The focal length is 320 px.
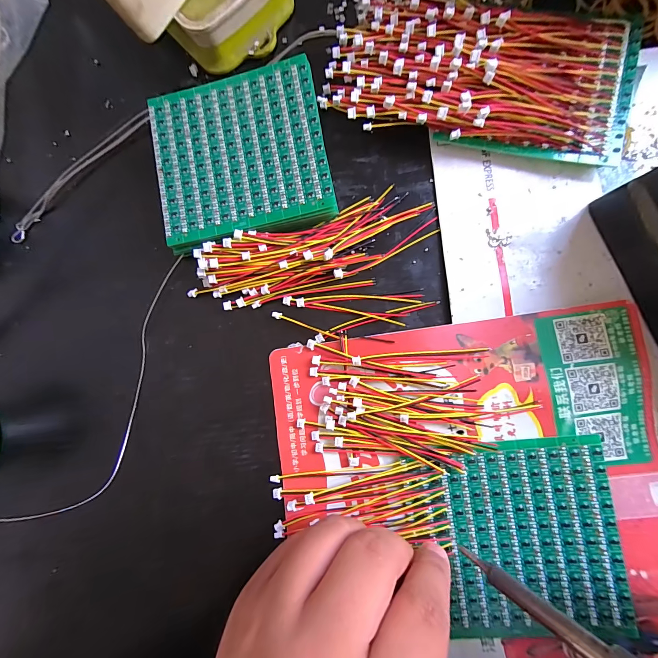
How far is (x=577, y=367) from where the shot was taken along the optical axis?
167 millimetres

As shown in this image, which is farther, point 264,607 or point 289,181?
point 289,181

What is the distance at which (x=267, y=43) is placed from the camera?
0.205 meters

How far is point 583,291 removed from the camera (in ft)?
0.582

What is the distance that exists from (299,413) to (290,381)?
0.019 meters

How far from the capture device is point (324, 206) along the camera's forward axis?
17.7 cm

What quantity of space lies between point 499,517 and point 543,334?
98mm

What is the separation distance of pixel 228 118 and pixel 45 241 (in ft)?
0.538

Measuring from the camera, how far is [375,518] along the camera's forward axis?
6.77 inches

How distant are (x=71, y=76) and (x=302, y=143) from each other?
7.91 inches

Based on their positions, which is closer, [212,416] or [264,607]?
[264,607]

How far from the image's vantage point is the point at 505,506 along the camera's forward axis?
0.165 meters

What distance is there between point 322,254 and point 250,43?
5.80 inches

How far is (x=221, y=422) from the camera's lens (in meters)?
0.190

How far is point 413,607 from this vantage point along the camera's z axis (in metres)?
0.117

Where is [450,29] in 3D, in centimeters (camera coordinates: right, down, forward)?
(7.0, -17.2, 18.3)

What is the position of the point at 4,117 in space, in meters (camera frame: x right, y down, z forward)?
(-0.216, -0.140, 0.212)

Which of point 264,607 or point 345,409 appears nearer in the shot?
point 264,607

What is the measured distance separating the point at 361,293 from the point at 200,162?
0.400 ft

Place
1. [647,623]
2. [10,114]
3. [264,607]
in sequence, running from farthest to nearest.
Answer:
[10,114] → [647,623] → [264,607]

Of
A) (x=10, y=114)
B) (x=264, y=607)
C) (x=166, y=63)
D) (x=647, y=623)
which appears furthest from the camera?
(x=166, y=63)

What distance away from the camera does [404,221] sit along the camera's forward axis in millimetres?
191

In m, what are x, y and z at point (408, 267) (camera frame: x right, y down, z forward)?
(0.047, -0.036, 0.189)
